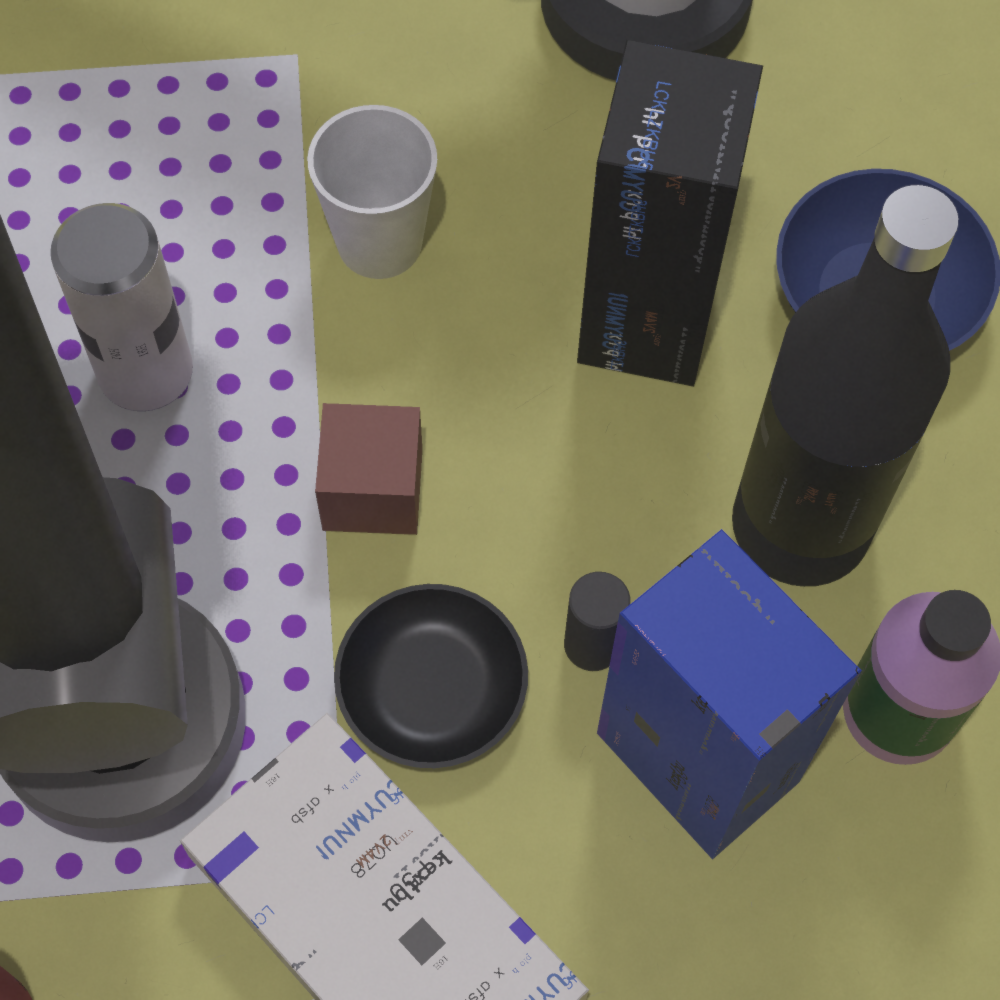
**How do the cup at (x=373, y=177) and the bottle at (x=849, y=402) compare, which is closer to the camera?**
the bottle

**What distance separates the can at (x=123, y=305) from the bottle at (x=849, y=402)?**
approx. 36.1 cm

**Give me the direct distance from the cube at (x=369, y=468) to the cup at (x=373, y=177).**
approx. 19.4 cm

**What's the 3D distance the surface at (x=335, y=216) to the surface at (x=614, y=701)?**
approx. 30.9 cm

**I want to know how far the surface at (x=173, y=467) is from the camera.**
approx. 103.7 cm

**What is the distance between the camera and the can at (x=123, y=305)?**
approx. 94.4 cm

